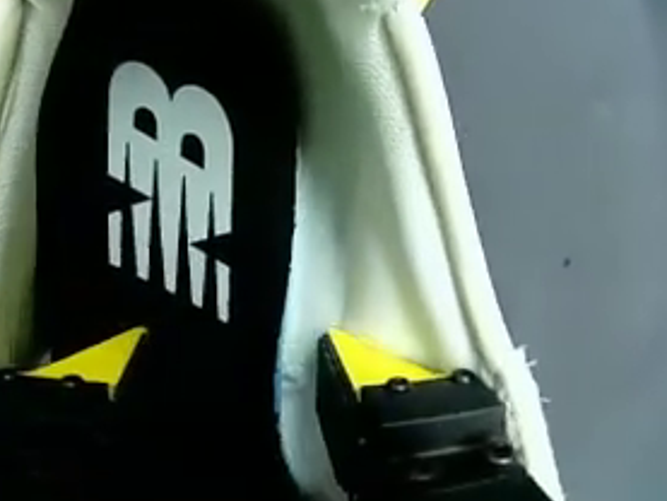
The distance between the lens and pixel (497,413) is 8.2 cm.
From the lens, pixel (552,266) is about 18.6 cm away.
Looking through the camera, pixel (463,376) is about 9.0 cm away.
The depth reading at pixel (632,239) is 20.0 cm.
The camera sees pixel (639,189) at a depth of 19.8 cm.
